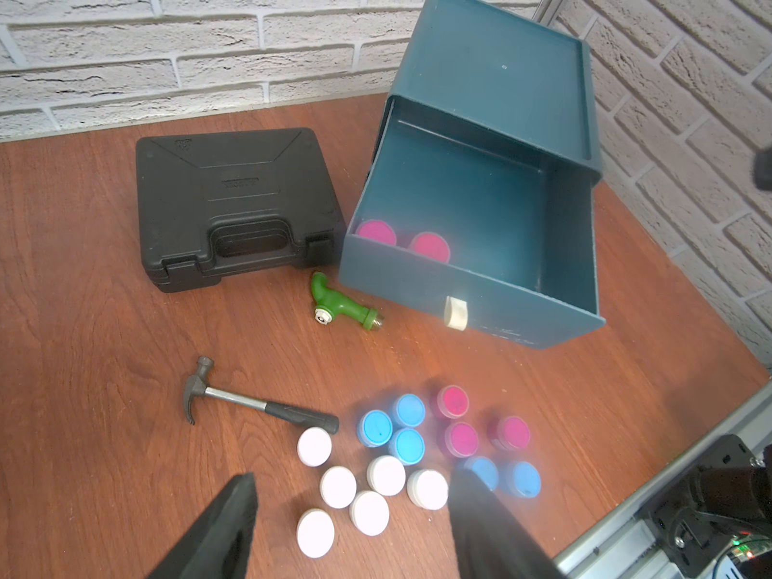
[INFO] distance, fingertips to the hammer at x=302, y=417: 27.6 cm
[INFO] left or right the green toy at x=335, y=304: left
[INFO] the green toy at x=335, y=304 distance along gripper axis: 29.6 cm
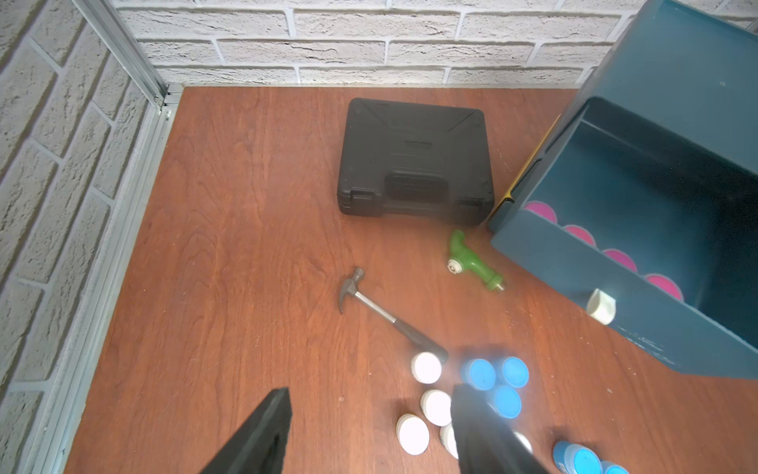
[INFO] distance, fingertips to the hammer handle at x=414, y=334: 28.0 cm
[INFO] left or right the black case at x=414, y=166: right
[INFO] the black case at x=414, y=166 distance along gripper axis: 34.5 cm
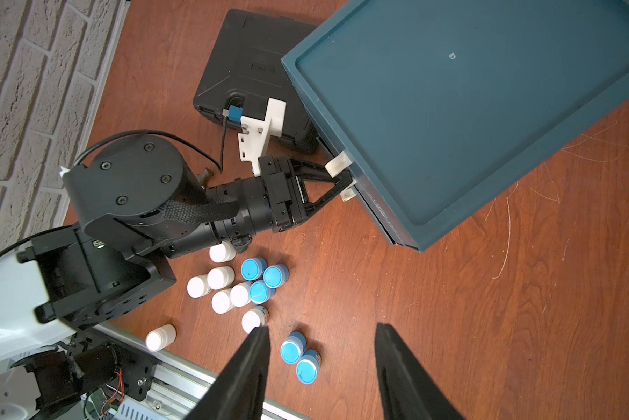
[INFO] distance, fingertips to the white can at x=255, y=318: 32.8 cm
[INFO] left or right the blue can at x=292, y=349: left
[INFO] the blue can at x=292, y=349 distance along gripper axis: 17.1 cm
